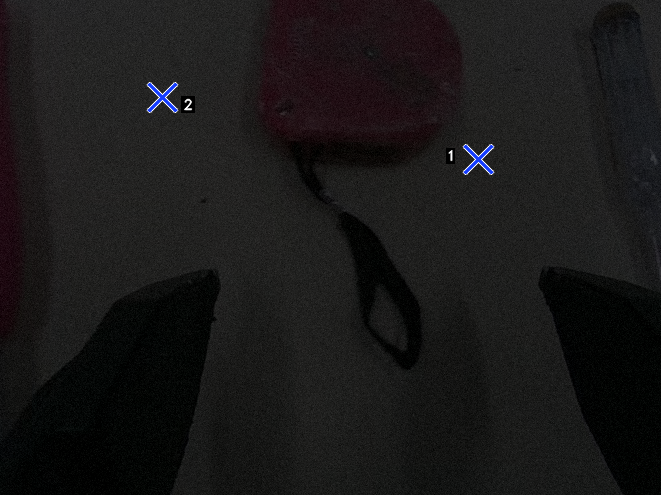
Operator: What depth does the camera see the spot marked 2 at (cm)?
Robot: 14.7 centimeters
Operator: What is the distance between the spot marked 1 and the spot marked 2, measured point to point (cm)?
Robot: 9.8 centimeters
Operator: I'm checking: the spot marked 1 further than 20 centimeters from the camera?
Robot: nope
